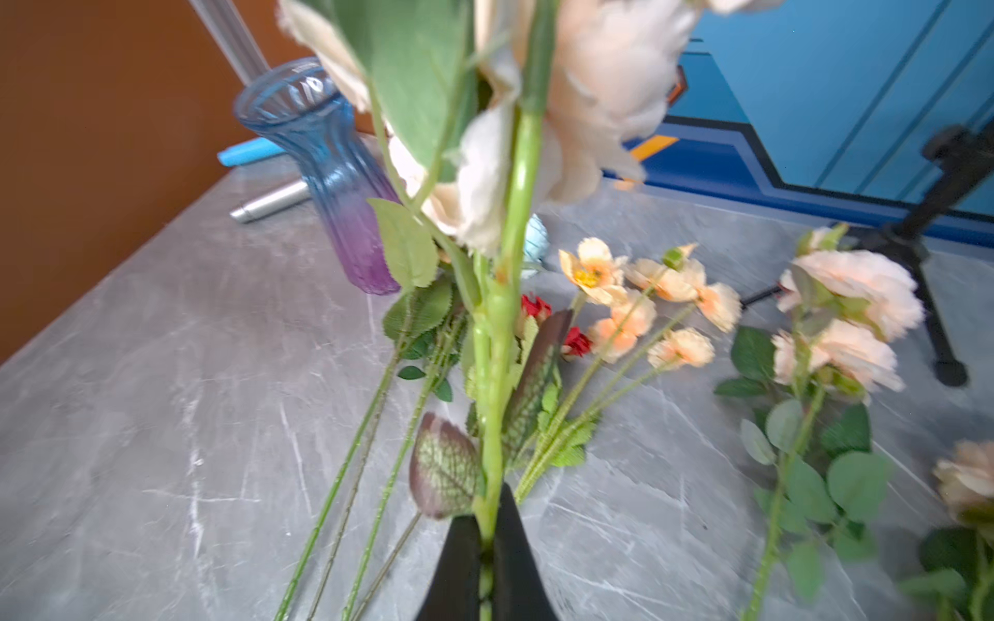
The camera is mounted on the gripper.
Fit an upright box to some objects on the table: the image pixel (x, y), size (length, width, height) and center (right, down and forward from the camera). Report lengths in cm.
1. peach artificial flower: [680, 348], [5.1, 2.5, 2.8], [17.5, 3.6, 33.8] cm
2. peach artificial flower: [719, 302], [3.9, 3.1, 2.7], [22.6, -0.4, 35.8] cm

